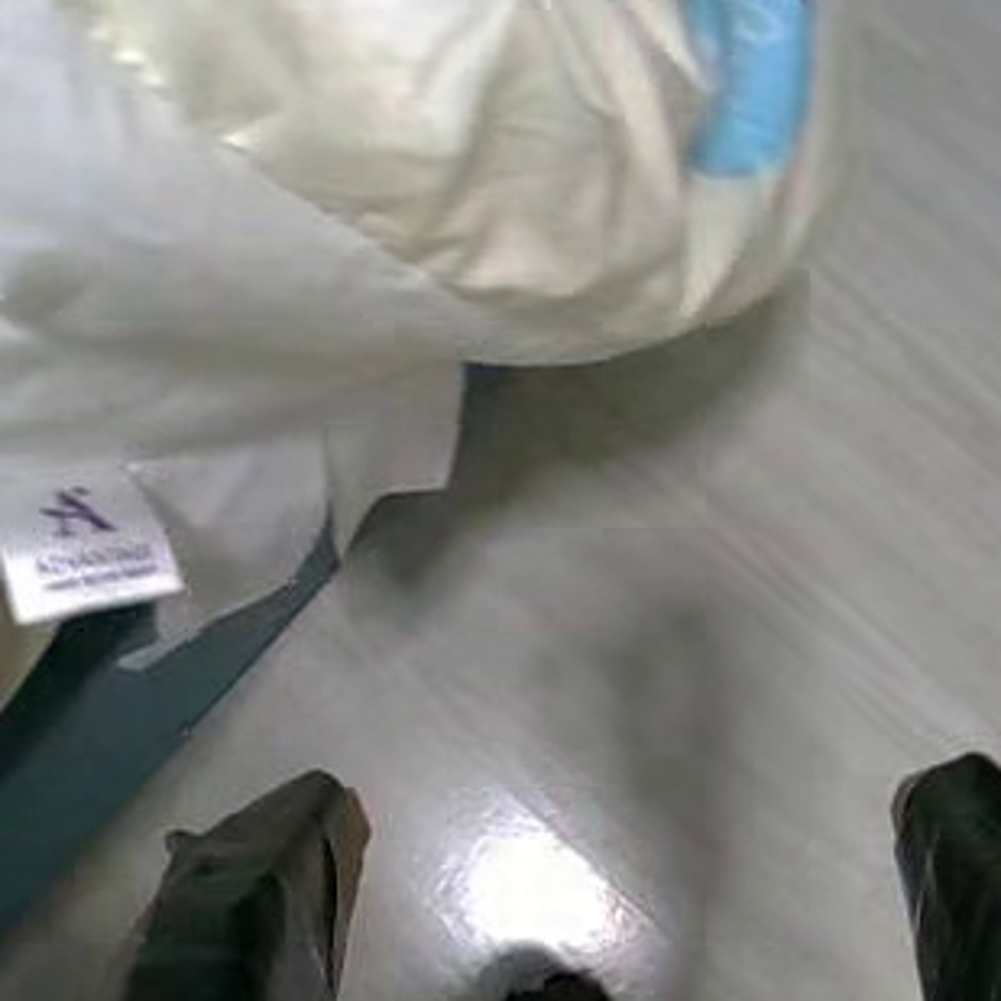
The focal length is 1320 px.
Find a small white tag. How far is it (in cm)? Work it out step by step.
Location: (79, 536)
Endpoints: (58, 475), (86, 611)
Span in the image = √((86 - 58)² + (611 - 475)²) = 139 px
Real span ≈ 2.8 cm
Depth = focal length · real span / span in the image = 1320 · 2.8 / 139 = 26.6 cm
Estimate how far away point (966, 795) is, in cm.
10.3
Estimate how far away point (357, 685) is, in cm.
66.0
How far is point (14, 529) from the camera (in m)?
0.257
